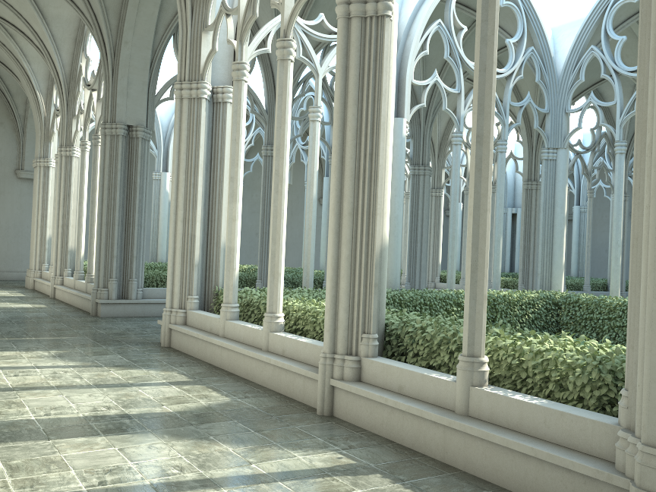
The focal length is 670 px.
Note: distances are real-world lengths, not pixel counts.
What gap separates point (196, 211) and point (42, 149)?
13.0 metres

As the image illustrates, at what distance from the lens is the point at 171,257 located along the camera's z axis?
34.0 ft

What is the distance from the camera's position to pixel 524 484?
4.45m

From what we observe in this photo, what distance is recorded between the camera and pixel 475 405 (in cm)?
506

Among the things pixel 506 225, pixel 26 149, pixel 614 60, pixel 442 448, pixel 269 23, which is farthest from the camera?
pixel 506 225

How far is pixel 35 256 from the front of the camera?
21.0m

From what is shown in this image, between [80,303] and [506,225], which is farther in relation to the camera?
[506,225]

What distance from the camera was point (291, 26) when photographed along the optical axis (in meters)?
7.97

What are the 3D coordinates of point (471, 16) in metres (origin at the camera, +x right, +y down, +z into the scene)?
(3.32, -5.31, 15.52)

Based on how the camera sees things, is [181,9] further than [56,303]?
No

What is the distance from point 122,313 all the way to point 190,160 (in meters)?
5.25

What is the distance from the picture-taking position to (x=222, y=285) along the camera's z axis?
34.5 ft

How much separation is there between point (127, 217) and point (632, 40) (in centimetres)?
1320

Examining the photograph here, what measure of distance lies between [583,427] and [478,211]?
1751 millimetres

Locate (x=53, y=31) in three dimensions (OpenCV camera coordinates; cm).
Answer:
(-698, -546, 1719)

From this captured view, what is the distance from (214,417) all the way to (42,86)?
17702 millimetres

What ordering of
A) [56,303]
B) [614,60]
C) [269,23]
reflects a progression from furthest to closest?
[56,303] → [614,60] → [269,23]

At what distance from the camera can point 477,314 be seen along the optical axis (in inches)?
203

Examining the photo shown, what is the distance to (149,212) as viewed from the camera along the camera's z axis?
90.7 feet

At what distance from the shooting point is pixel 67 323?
12768 millimetres

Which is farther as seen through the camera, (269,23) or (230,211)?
(269,23)

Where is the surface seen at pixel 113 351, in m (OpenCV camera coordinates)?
(-3.08, 1.51, 9.70)

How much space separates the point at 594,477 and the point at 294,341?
3970mm
